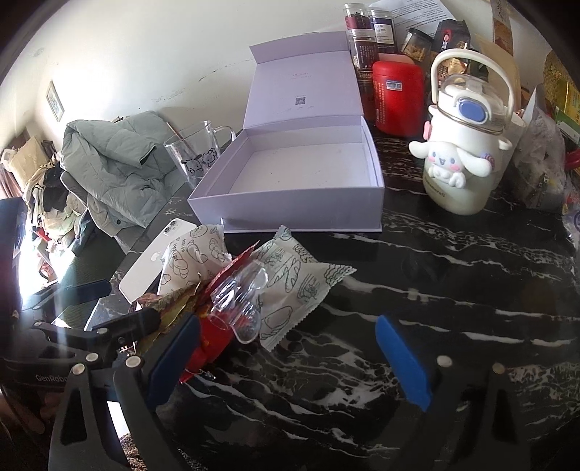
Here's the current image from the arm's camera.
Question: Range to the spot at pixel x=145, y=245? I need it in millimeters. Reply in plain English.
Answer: The spot at pixel x=145, y=245 is at a depth of 315 mm.

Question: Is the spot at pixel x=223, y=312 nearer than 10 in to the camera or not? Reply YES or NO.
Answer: YES

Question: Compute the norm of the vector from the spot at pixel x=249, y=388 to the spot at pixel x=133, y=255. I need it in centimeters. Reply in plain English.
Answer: The segment joining the spot at pixel x=249, y=388 and the spot at pixel x=133, y=255 has a length of 29.2 cm.

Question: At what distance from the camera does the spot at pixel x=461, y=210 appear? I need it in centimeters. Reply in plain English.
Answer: From the viewpoint of this photo, the spot at pixel x=461, y=210 is 20.2 cm away.

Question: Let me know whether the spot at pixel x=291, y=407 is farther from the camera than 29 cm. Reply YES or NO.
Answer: NO

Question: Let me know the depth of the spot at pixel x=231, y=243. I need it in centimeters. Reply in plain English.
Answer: Along the camera's viewing axis, the spot at pixel x=231, y=243 is 27.0 cm out.

